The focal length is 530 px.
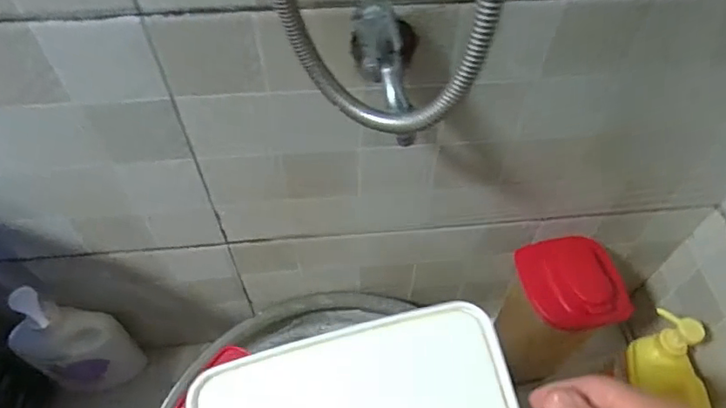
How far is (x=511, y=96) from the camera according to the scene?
0.47m

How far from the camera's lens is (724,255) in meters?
0.64

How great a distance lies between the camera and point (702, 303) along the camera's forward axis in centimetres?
69.1

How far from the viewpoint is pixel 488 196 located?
595 mm

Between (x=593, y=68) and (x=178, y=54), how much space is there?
13.50 inches

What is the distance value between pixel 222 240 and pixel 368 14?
13.17 inches

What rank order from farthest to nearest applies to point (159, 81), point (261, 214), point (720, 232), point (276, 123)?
1. point (720, 232)
2. point (261, 214)
3. point (276, 123)
4. point (159, 81)

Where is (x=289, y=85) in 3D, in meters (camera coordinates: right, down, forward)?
(-0.060, -0.096, 0.434)

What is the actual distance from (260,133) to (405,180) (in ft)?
0.51

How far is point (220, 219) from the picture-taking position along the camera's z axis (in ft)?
1.86

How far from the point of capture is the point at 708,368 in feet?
2.25

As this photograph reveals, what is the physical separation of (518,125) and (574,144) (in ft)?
0.28

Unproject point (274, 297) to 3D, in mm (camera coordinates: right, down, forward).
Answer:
(-120, 127, 722)

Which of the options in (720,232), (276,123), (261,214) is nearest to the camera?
(276,123)

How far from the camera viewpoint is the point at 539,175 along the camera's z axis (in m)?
0.58

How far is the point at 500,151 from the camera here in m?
0.53

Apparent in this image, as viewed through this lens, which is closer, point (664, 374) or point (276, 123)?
point (276, 123)

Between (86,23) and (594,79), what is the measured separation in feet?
1.35

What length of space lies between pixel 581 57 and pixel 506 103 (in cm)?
7.2

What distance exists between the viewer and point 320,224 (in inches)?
23.95

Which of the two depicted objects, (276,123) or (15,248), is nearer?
(276,123)

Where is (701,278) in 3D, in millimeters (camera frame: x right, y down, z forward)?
(446, 98, 690)

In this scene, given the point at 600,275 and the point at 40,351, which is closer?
the point at 600,275
